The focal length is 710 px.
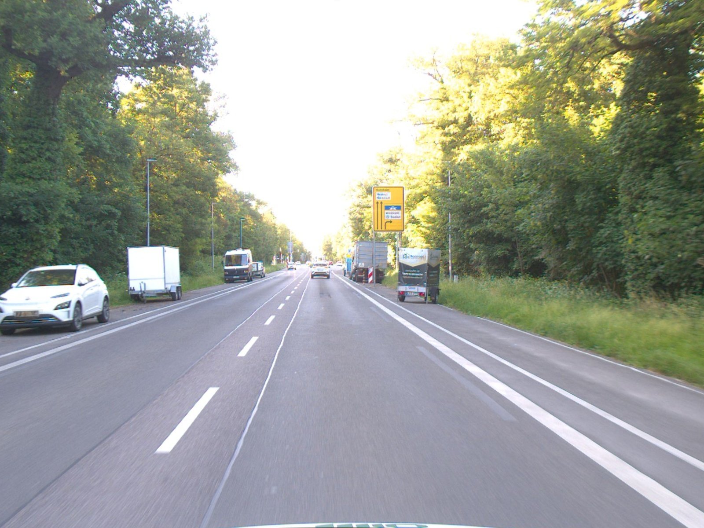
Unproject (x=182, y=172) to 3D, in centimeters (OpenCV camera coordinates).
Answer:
(-1517, -777, 6305)

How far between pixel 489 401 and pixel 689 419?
2.07 m

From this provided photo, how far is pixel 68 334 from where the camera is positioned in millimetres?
16577

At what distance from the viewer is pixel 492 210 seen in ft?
135

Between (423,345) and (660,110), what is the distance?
1295 cm

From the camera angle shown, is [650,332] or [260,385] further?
[650,332]

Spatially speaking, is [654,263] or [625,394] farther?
[654,263]

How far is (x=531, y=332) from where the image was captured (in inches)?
668

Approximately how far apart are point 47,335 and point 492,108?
40956 millimetres

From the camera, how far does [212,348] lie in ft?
42.6

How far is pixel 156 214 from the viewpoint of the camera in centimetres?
5602

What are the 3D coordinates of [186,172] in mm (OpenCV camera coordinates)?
(-14758, -7763, 63109)

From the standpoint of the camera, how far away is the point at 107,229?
4262 centimetres

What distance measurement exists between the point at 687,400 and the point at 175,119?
193 ft

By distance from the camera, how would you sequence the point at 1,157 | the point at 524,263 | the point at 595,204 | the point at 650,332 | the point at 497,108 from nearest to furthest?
the point at 650,332, the point at 595,204, the point at 1,157, the point at 524,263, the point at 497,108

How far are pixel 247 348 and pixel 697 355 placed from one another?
24.3ft

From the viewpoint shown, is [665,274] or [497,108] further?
[497,108]

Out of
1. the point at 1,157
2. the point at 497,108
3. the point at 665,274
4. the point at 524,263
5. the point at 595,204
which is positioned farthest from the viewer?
the point at 497,108

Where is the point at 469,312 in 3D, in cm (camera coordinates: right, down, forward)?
(402, 158, 2438)

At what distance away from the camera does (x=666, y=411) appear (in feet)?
26.0

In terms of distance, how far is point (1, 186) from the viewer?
30815 mm

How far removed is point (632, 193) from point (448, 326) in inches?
349

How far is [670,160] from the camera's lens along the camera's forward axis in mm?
22675
